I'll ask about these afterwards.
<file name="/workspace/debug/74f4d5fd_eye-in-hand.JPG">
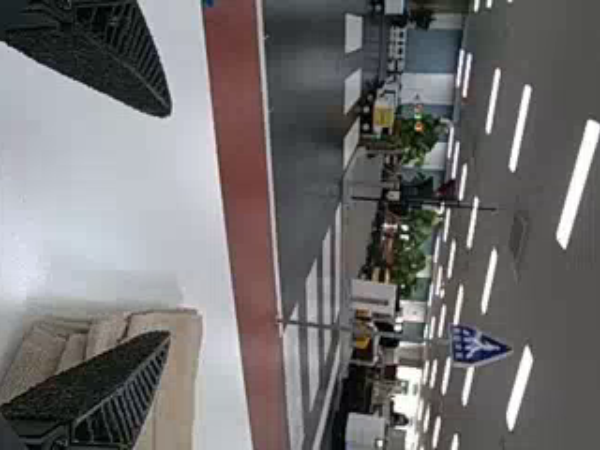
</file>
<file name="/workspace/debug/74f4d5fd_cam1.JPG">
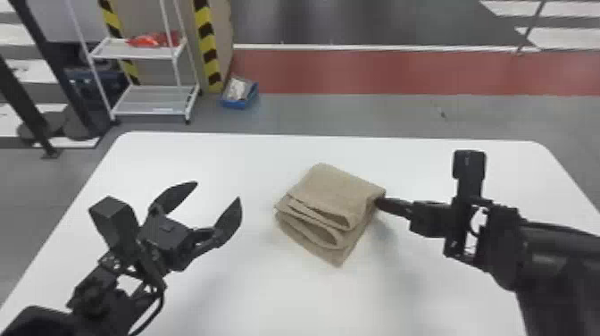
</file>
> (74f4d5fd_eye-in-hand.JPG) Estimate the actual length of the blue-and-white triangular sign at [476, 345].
~44 cm.
